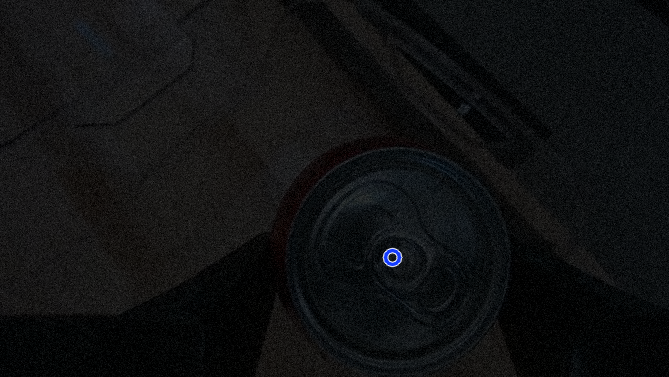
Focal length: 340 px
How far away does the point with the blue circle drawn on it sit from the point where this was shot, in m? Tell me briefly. 0.082 m from the camera.
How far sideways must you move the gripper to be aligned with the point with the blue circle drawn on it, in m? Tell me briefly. Something like 0.002 m right.
